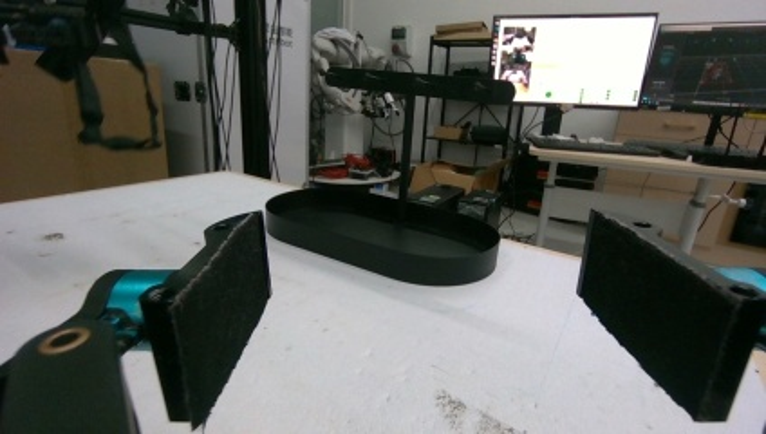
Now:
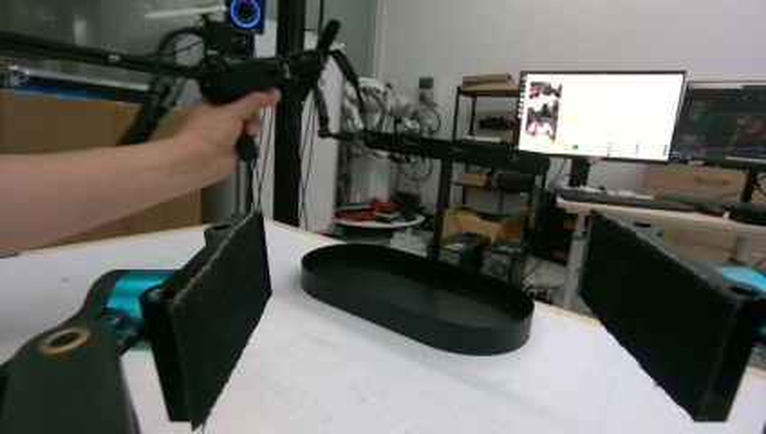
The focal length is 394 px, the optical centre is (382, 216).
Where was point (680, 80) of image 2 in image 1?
[652, 23]
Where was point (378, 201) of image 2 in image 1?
[353, 158]
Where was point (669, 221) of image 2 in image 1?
[637, 165]
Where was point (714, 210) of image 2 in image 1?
[679, 154]
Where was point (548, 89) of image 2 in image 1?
[521, 32]
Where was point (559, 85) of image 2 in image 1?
[532, 28]
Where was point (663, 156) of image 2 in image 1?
[633, 102]
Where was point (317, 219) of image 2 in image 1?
[289, 174]
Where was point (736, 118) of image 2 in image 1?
[704, 61]
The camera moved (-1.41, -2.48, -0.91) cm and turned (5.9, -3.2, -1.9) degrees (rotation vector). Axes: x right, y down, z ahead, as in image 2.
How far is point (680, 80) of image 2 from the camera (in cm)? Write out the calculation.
Match in image 1: (652, 23)
Lens distortion: small
Without the rotation = (652, 23) rotated by (-5.9, 3.2, 1.9) degrees = (679, 74)
Disparity in y = 74 - 80 = -6 px, too small to triangulate
Depth ≈ 147.8 cm
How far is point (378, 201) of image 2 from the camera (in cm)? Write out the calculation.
Match in image 1: (353, 158)
Lens distortion: small
Without the rotation = (353, 158) rotated by (-5.9, 3.2, 1.9) degrees = (376, 199)
Disparity in x = 376 - 378 = -2 px, too small to triangulate
Depth ≈ 317.0 cm
